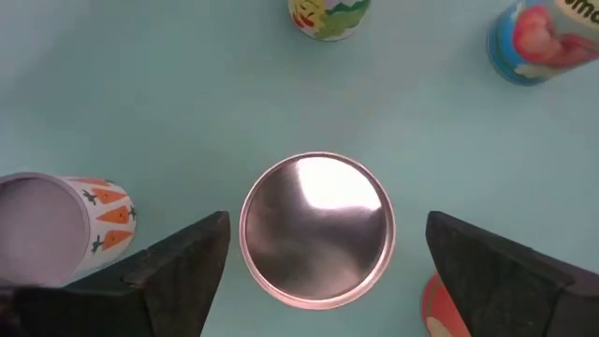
1. What is the depth value of the carrot-labelled can at 65,229?
(A) 0.273 m (B) 0.162 m
(B) 0.162 m
2. Compute the depth of the red can at 440,309 in camera coordinates.
(A) 0.588 m (B) 0.349 m (C) 0.207 m
(C) 0.207 m
3. Is point 498,126 less than 0.52 m from the camera?
(A) No (B) Yes
(B) Yes
4. How far does point 521,263 lie from the point of view of this shot?
(A) 0.276 m (B) 0.136 m (C) 0.067 m (D) 0.033 m
(C) 0.067 m
5. Could you estimate how far point 468,126 is from the camera?
(A) 0.087 m (B) 0.145 m (C) 0.243 m (D) 0.052 m
(C) 0.243 m
6. What is the Euclidean distance between the carrot-labelled can at 65,229 and the red can at 440,309?
(A) 0.148 m (B) 0.236 m
(B) 0.236 m
